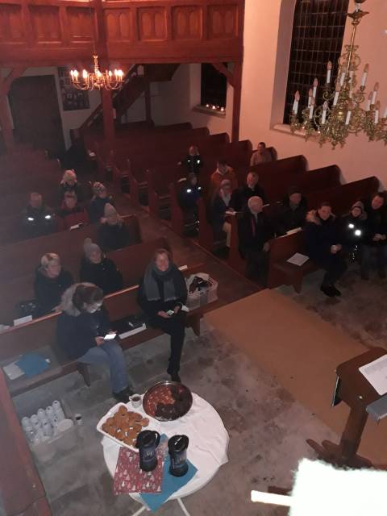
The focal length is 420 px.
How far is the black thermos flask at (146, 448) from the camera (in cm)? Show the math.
Opposite edges: (150, 429), (145, 472)
Physical size: about 30.7 cm
Size in pixels = sqrt((150 - 145)^2 + (472 - 429)^2) = 43 px
Distance from the camera = focal length * physical size / size in pixels = 420 * 30.7 / 43 = 299.9 cm
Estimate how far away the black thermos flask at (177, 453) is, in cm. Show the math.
Opposite edges: (178, 434), (178, 477)
Physical size: about 30.8 cm
Size in pixels = 477 - 434 = 43 px
Distance from the camera = focal length * physical size / size in pixels = 420 * 30.8 / 43 = 300.8 cm
